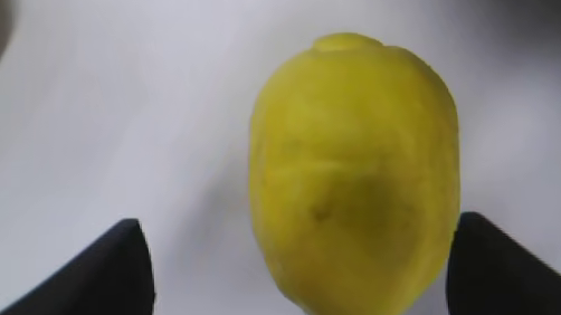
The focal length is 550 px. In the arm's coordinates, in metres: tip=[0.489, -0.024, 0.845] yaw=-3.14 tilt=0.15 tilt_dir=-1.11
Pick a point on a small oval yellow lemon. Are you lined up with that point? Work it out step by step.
Small oval yellow lemon: at (353, 180)
Spot straight below the gripper: (306, 237)
Error right in the image ≈ 0.011 m
Error up in the image ≈ 0.014 m
Image right, in the arm's axes = (cos(yaw), sin(yaw)) = (cos(-3.14), sin(-3.14)) = (-1.000, -0.002)
Image up, in the arm's axes = (-sin(yaw), cos(yaw)) = (0.002, -1.000)
Move = error right × image right + error up × image up = 0.011 × (-1.000, -0.002) + 0.014 × (0.002, -1.000) = (-0.011, -0.014) m
Target = tip + move = (0.489, -0.024) + (-0.011, -0.014) = (0.478, -0.038) m
Length of the move = √((-0.011)² + (-0.014)²) = 0.018 m
Lined up (within 0.02 m)? 0.018 < 0.02, so yes
